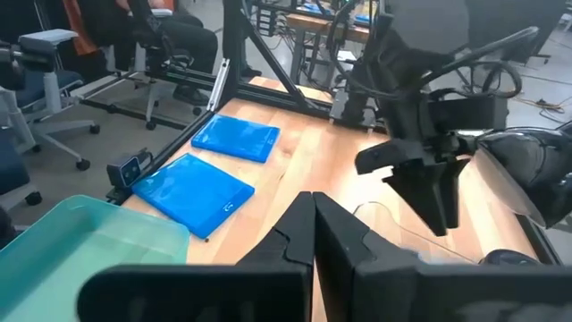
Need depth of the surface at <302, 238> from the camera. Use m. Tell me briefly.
From where the picture was taken, the surface at <302, 238> is about 0.070 m away.
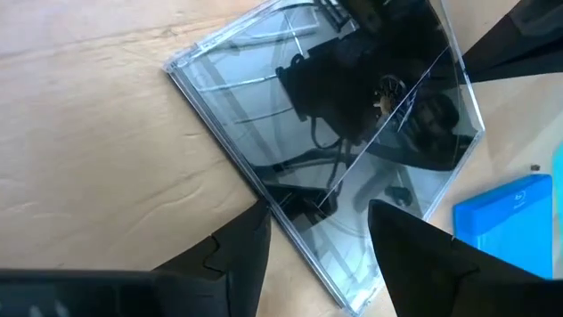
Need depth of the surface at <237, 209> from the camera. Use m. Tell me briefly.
From where the picture was taken, the surface at <237, 209> is about 0.104 m away.
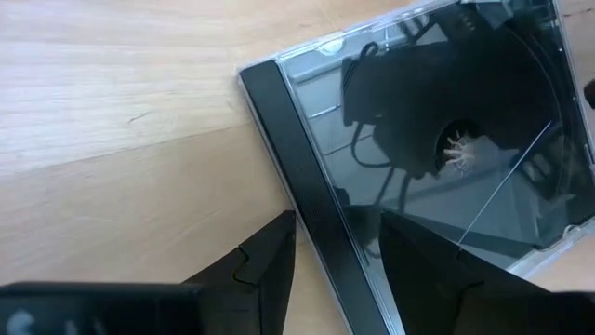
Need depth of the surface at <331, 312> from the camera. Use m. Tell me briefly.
From where the picture was taken, the surface at <331, 312> is about 0.122 m away.
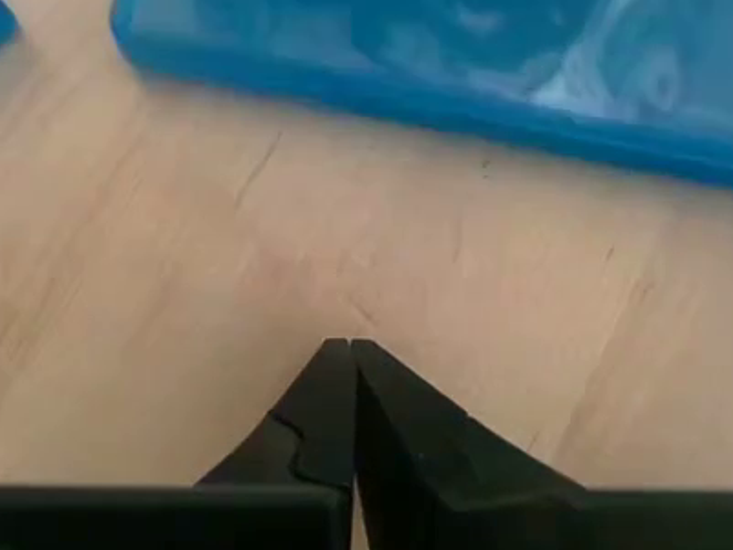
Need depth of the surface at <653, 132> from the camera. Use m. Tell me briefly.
From where the picture was taken, the surface at <653, 132> is about 0.112 m away.
